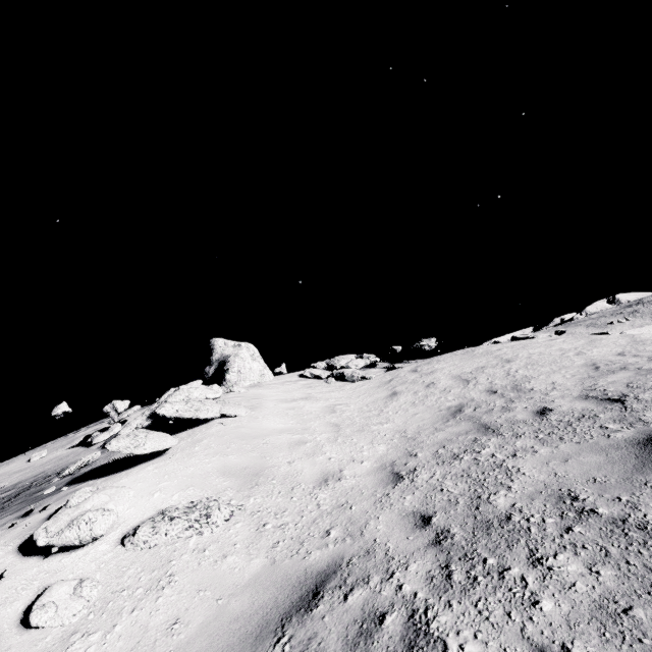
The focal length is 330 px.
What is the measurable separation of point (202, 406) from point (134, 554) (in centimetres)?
446

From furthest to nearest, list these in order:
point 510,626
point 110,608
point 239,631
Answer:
1. point 110,608
2. point 239,631
3. point 510,626

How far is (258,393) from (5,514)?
6.95 metres

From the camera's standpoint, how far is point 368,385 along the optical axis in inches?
482

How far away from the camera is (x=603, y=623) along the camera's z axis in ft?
6.17

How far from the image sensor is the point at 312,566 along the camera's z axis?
10.7 feet

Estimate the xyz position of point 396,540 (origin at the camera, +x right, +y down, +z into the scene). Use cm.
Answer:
(71, 216, 329)

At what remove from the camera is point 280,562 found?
11.5 feet

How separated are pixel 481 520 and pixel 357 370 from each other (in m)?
10.9

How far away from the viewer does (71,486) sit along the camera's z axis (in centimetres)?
627

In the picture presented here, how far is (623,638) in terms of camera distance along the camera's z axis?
177 cm

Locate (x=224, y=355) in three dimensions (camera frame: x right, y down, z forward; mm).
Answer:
(-4547, 1303, 14625)

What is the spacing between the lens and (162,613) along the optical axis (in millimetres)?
2975

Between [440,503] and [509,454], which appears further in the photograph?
[509,454]

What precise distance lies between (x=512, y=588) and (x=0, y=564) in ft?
18.4

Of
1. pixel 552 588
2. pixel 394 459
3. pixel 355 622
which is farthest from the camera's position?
pixel 394 459

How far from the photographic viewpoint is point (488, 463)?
14.6 feet

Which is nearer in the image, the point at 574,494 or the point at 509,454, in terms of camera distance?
the point at 574,494

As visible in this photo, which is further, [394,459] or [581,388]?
[581,388]

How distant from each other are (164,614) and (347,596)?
5.62ft

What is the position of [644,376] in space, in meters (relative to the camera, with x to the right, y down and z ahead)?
(6.44, 1.02, 6.59)

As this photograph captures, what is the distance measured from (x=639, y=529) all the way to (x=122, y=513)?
17.8 ft

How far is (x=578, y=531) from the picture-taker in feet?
8.80
